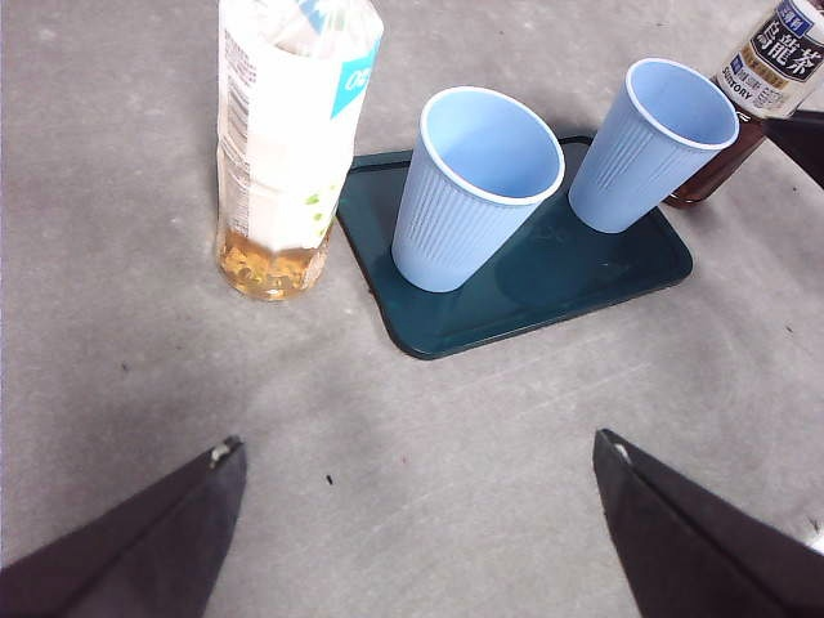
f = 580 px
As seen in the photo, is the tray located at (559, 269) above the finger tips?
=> yes
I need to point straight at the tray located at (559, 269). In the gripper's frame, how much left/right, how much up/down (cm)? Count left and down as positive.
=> (-10.0, 5.2)
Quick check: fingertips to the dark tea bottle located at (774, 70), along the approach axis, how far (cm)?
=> 32.5
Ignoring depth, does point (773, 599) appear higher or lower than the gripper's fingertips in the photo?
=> lower
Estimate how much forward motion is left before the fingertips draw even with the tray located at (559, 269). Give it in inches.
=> 12.2
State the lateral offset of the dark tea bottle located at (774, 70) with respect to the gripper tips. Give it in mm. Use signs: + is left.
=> -238
